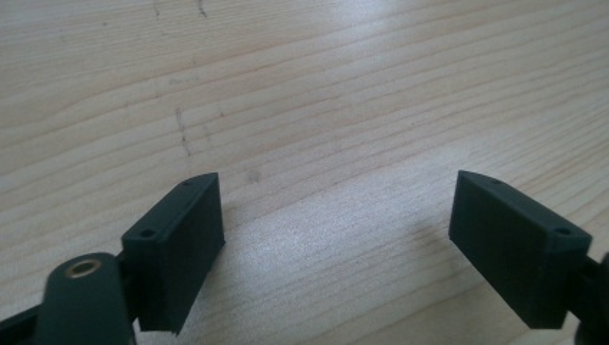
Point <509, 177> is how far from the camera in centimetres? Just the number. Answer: 11.8
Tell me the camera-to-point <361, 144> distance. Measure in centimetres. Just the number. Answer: 12.1
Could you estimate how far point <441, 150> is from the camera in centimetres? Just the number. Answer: 12.1
